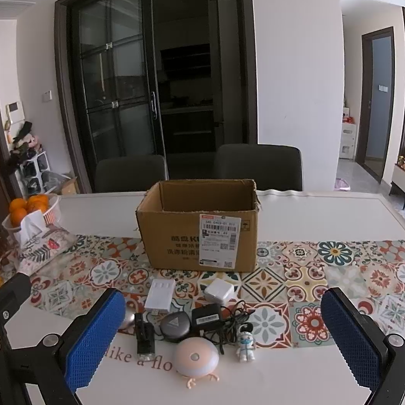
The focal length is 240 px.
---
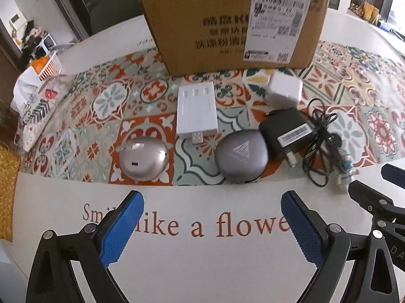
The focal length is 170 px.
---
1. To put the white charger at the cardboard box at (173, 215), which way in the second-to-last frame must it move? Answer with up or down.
up
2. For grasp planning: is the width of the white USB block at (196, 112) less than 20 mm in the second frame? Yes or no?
no
